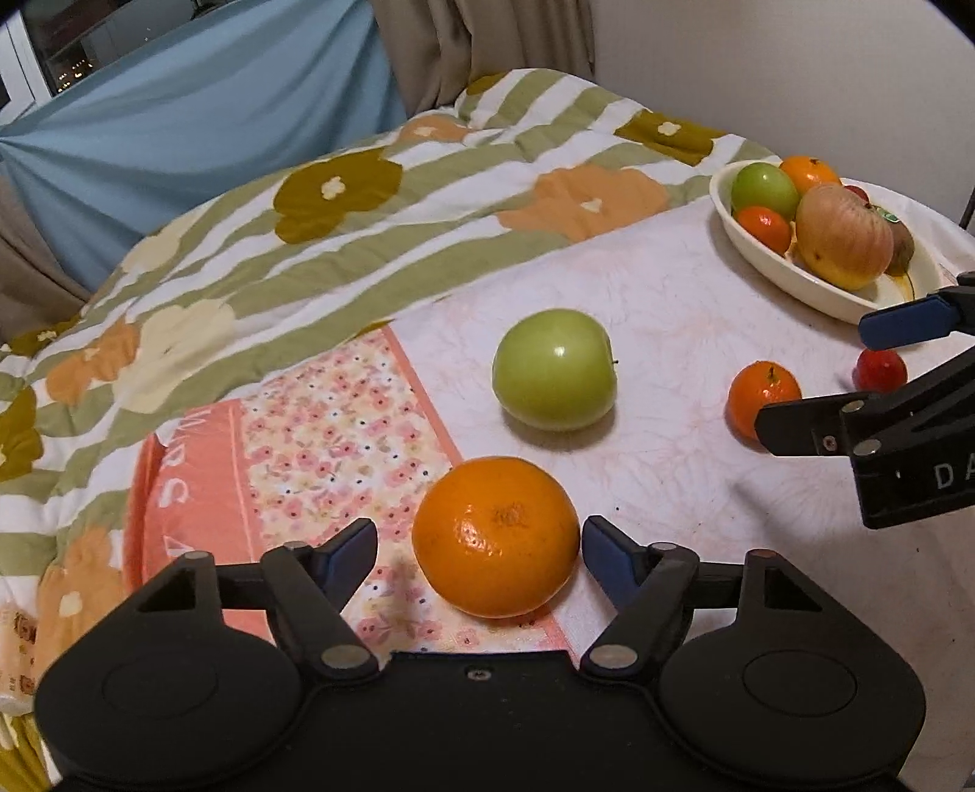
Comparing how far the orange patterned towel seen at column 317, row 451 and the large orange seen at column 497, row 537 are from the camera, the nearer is the large orange.
